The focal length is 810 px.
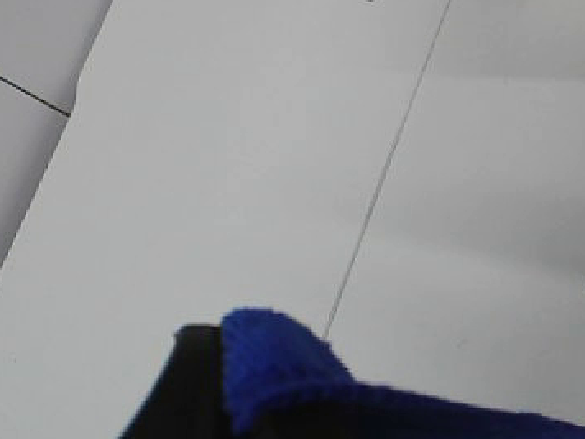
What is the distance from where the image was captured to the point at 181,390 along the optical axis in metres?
0.10

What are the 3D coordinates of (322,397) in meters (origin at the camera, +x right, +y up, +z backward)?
(0.003, -0.020, -0.095)

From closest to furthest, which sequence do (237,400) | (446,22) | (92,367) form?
1. (237,400)
2. (446,22)
3. (92,367)

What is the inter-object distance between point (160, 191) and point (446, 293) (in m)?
0.41

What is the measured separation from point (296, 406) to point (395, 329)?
0.62 meters

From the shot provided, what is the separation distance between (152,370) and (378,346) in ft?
0.91

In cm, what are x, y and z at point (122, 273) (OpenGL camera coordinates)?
(-20.1, -6.4, -95.2)

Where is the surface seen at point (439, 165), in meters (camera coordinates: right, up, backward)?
(0.129, 0.049, -0.731)

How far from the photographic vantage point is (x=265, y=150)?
0.87m

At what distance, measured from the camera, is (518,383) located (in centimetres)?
62.3

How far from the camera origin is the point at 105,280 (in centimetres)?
96.7

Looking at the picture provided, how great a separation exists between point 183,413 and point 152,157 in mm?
925

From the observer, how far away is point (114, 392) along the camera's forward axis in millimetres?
887

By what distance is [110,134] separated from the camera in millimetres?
1073

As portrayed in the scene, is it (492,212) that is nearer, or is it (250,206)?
(492,212)

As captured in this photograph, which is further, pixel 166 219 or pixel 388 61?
pixel 166 219

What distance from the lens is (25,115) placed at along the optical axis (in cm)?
113.7

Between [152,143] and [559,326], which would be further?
[152,143]

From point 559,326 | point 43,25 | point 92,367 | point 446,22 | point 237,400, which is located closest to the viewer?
point 237,400

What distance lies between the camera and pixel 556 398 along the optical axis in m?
0.60

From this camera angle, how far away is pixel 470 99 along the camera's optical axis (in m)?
0.73

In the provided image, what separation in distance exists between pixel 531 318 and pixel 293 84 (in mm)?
376

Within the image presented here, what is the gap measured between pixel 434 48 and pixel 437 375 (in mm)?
309
